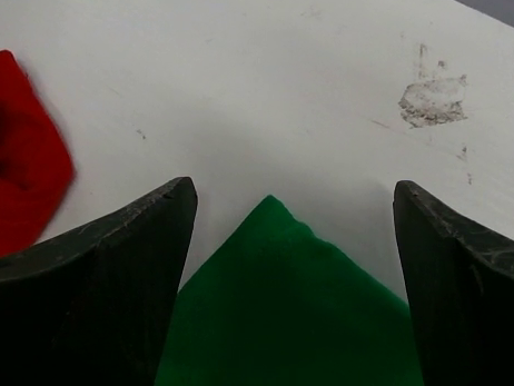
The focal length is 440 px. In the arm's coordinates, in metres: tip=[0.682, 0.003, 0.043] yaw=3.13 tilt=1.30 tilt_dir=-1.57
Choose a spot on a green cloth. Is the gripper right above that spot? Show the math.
Green cloth: at (279, 320)
Where the gripper would land: (295, 206)
Offset right in the image ≈ -0.005 m
Offset up in the image ≈ -0.041 m
Image right, in the arm's axes = (cos(yaw), sin(yaw)) = (cos(3.13), sin(3.13)) = (-1.000, 0.012)
Image up, in the arm's axes = (-sin(yaw), cos(yaw)) = (-0.012, -1.000)
Move = offset right · image right + offset up · image up = -0.005 · (-1.000, 0.012) + (-0.041) · (-0.012, -1.000) = (0.005, 0.041) m
New position = tip + move = (0.682, 0.003) + (0.005, 0.041) = (0.687, 0.044) m
Distance to move = √(0.005² + 0.041²) = 0.041 m
Lined up (within 0.02 m)? 0.041 ≥ 0.02, so no
